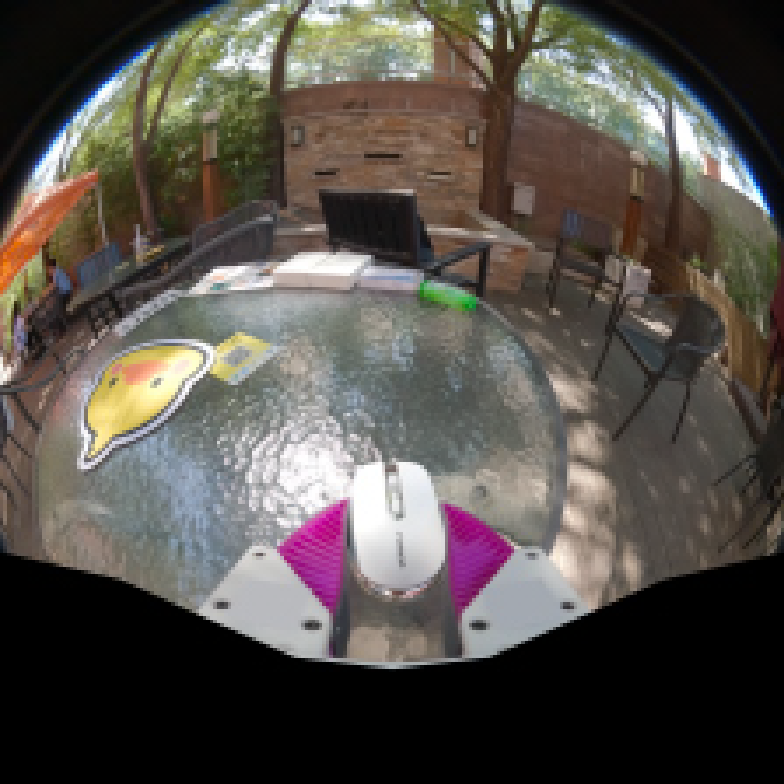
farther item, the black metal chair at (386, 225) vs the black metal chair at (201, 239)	black metal chair at (201, 239)
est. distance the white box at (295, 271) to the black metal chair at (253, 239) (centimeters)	49.4
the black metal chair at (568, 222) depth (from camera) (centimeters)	194.0
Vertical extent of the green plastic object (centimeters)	2.2
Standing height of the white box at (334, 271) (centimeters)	3.1
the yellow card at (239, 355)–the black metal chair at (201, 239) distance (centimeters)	197.6
